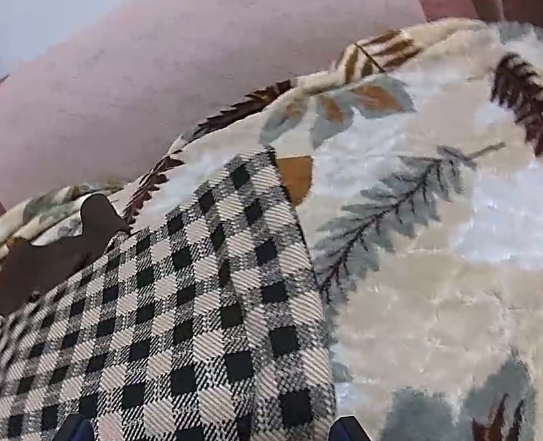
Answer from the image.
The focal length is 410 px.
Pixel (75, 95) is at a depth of 0.483 m.
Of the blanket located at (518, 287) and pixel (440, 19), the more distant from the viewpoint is pixel (440, 19).
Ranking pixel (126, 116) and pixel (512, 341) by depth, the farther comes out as pixel (126, 116).
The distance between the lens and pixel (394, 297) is 0.227 m.
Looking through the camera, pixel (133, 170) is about 0.516 m away.
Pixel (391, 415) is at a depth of 0.177 m.
